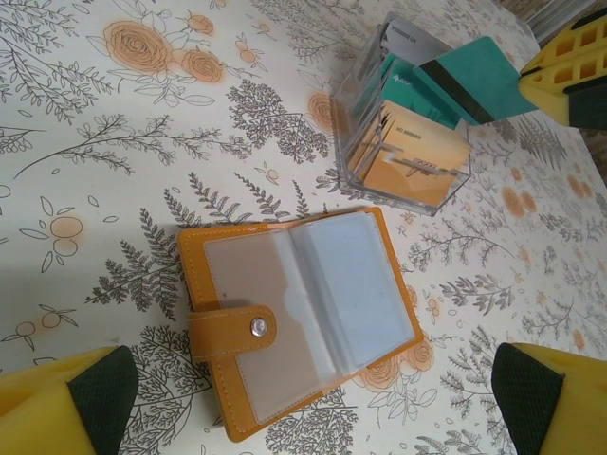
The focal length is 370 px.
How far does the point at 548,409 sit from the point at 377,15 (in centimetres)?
44.6

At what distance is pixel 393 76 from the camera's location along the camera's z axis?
0.27m

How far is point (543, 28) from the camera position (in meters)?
0.78

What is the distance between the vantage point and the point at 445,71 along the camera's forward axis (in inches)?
10.00

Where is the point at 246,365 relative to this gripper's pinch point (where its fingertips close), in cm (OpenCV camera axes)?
(-3.2, 3.4, 9.0)

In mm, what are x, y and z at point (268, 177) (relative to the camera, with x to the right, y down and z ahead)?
(-25, -34, 250)

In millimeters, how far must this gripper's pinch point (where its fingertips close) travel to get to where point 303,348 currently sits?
116

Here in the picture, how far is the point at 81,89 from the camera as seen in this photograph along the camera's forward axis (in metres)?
0.20

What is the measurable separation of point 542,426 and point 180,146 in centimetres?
21.3

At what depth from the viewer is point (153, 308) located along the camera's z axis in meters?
0.18

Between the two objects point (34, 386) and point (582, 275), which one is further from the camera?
point (582, 275)

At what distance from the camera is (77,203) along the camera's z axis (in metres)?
0.18

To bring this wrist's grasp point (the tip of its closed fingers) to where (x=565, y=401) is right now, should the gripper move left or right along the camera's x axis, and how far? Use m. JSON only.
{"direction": "right", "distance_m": 0.047}

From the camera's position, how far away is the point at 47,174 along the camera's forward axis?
0.18 meters

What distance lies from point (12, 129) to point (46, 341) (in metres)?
0.10

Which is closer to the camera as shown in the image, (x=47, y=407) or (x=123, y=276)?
(x=47, y=407)

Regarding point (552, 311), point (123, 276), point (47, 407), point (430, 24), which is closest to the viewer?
point (47, 407)

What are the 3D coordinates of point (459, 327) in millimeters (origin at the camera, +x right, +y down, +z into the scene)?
(123, 80, 297)

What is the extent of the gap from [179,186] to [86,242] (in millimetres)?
58

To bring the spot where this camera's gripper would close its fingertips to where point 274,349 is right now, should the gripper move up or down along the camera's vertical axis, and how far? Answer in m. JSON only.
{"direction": "down", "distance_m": 0.030}

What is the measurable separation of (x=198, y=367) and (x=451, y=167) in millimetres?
244

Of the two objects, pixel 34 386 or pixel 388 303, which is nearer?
pixel 34 386

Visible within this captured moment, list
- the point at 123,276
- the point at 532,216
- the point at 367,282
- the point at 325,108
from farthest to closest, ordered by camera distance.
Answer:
the point at 532,216, the point at 325,108, the point at 367,282, the point at 123,276

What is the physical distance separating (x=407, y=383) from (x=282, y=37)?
289mm

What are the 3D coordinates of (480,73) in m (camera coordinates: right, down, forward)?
(0.115, -0.103, 0.243)

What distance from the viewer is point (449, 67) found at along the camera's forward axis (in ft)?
0.82

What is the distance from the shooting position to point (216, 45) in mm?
269
